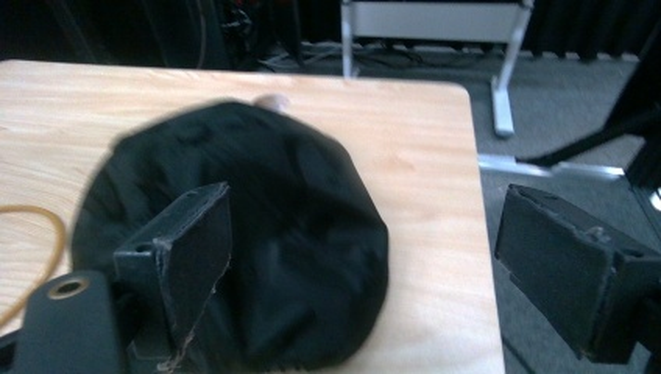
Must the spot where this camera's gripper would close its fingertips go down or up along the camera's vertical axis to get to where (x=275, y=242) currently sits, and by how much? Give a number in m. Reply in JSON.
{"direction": "down", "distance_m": 0.024}

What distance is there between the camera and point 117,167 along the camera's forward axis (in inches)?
7.16

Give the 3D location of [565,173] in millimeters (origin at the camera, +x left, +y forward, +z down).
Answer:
(-816, 1168, -45)

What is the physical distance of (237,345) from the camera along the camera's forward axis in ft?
0.544

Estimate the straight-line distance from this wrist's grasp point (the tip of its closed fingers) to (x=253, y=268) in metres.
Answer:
0.090

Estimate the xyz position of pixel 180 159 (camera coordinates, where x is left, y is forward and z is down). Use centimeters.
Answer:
(7.3, 16.6, -1.3)

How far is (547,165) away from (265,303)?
1.291 m

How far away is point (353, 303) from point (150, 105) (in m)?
0.414

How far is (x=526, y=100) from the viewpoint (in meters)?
1.560

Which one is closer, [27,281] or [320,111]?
[27,281]

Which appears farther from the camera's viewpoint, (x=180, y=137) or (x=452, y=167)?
(x=452, y=167)

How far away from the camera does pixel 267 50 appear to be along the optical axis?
2.091 metres

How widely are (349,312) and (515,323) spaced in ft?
2.661

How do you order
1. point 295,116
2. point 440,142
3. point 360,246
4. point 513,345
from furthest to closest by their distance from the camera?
point 513,345
point 295,116
point 440,142
point 360,246

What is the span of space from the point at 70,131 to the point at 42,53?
1.376 metres

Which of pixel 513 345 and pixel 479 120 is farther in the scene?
pixel 479 120

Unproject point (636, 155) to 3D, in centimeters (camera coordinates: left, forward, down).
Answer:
(-98.5, 108.0, -10.1)

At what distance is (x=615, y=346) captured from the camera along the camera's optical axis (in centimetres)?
6.5

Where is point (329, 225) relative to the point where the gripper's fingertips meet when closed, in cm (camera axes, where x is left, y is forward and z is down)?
(0.9, 9.6, 1.7)

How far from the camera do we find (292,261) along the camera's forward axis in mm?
188

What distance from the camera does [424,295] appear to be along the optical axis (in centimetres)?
23.2

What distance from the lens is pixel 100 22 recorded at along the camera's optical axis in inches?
56.69

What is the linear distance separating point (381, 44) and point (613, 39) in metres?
1.229

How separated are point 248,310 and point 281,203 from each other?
0.059 metres

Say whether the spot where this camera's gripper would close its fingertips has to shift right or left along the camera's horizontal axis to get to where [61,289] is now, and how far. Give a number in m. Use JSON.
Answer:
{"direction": "left", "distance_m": 0.055}

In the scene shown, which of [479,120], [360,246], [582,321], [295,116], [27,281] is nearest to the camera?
[582,321]

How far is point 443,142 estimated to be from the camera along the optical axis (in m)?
0.362
